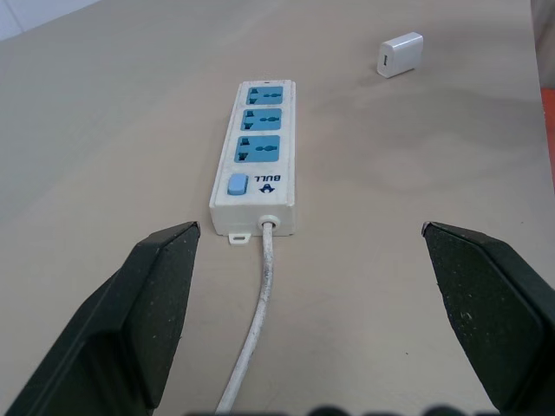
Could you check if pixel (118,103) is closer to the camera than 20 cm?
no

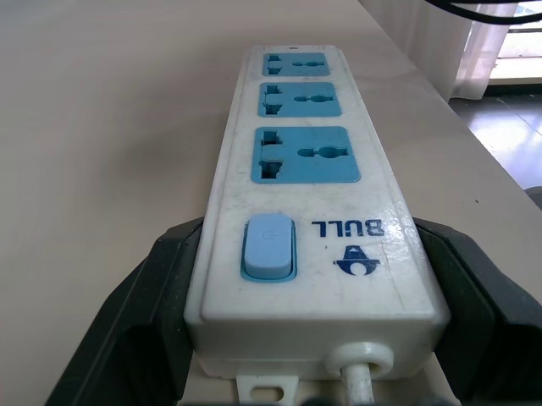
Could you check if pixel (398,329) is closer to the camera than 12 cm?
yes

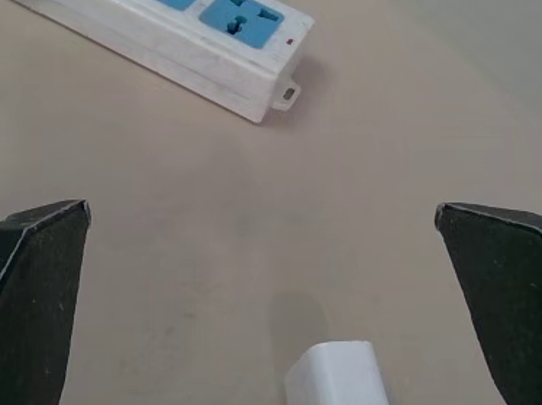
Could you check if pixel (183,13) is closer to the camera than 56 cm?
yes

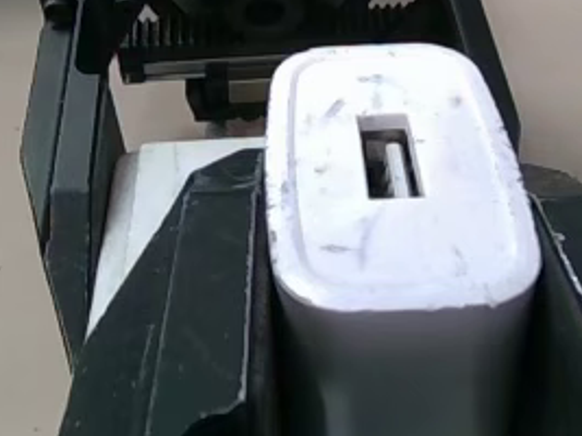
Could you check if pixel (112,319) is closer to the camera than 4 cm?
no

